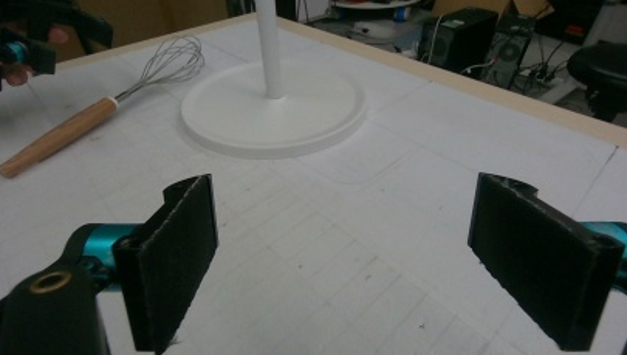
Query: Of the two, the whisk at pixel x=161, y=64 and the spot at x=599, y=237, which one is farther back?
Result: The whisk at pixel x=161, y=64.
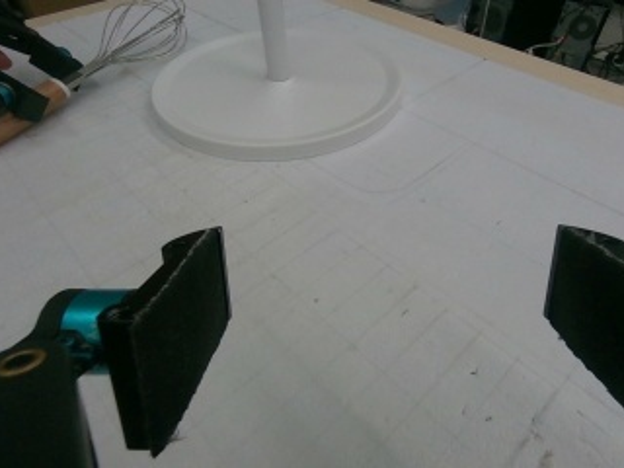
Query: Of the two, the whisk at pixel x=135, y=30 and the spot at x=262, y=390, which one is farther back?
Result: The whisk at pixel x=135, y=30.
